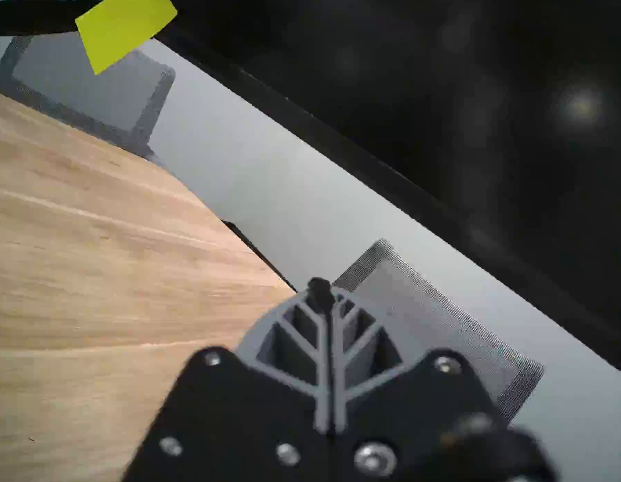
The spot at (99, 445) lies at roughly 0.18 metres from the camera.
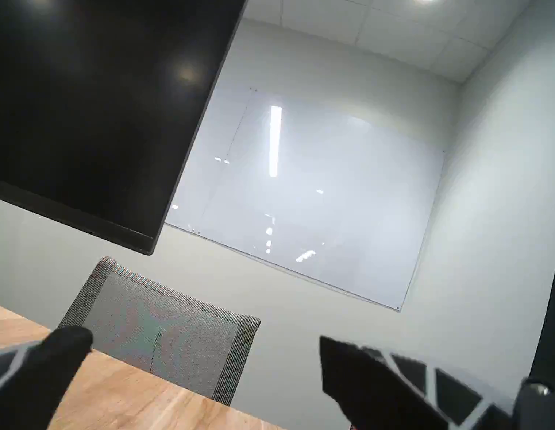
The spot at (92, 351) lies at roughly 0.61 metres from the camera.
